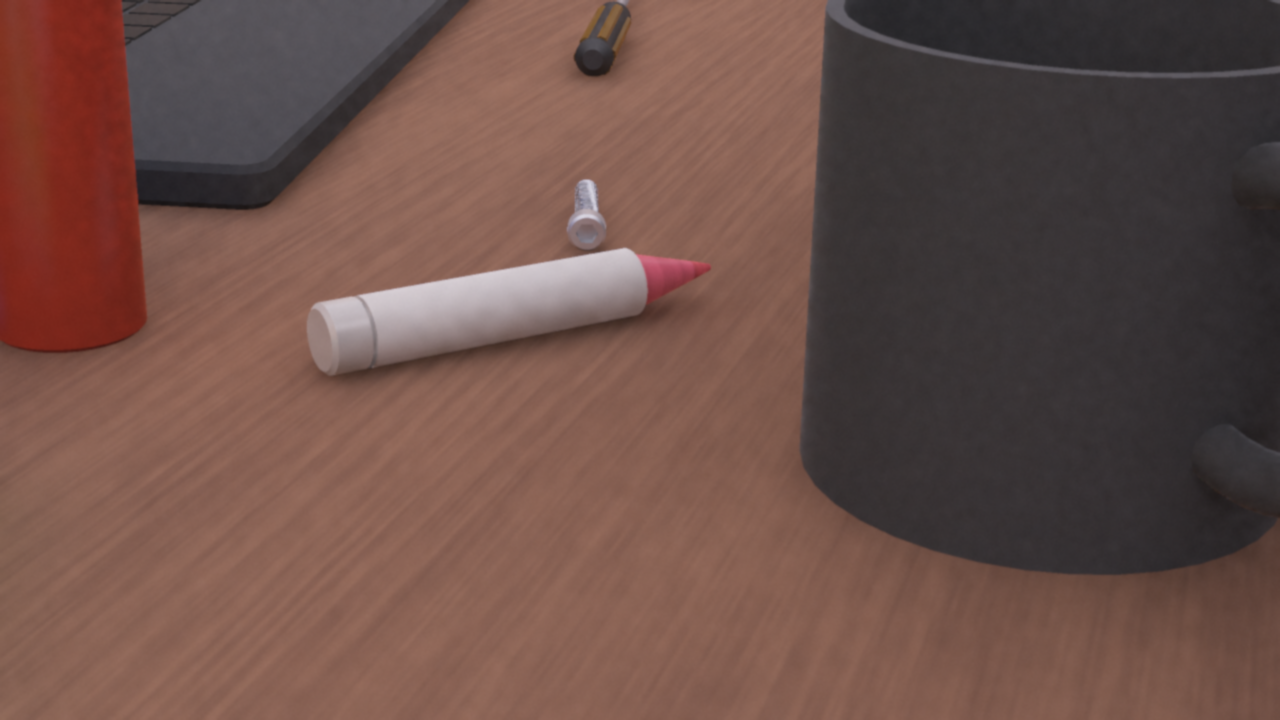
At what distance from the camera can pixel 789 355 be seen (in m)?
0.393

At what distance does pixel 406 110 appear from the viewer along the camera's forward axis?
575mm

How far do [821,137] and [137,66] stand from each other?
0.314 metres

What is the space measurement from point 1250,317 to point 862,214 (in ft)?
0.208

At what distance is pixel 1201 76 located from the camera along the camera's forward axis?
276 millimetres

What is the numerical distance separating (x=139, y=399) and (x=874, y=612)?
0.155m

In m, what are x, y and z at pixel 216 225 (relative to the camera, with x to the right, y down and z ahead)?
(-0.105, -0.034, 0.466)

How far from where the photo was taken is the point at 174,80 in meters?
0.555

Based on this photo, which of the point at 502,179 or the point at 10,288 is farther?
the point at 502,179

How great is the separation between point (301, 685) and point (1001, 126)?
133mm

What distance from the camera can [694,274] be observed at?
1.370ft

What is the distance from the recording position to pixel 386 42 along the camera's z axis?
1.996 feet

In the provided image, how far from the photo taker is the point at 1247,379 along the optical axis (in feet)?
0.986

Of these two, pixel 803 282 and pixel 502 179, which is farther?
pixel 502 179

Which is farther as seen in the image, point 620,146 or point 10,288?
point 620,146

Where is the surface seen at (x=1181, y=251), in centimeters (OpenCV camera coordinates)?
(8.3, -1.7, 28.6)

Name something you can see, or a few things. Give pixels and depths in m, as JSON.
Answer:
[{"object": "marker", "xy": [488, 308], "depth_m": 0.386}]

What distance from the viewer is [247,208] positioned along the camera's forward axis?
478 millimetres
